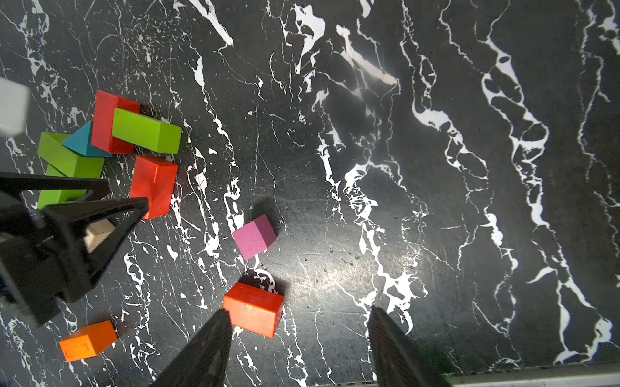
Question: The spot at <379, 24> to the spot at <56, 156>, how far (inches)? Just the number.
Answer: 14.9

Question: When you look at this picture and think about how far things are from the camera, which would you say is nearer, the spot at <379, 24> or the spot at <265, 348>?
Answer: spot at <379, 24>

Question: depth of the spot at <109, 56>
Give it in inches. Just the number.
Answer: 10.3

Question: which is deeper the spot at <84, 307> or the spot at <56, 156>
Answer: spot at <84, 307>

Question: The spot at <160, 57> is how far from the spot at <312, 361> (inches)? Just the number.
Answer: 14.5

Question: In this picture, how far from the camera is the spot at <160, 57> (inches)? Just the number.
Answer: 9.7

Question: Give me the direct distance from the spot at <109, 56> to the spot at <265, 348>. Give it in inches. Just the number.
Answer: 15.0

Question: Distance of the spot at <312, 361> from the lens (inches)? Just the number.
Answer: 9.8

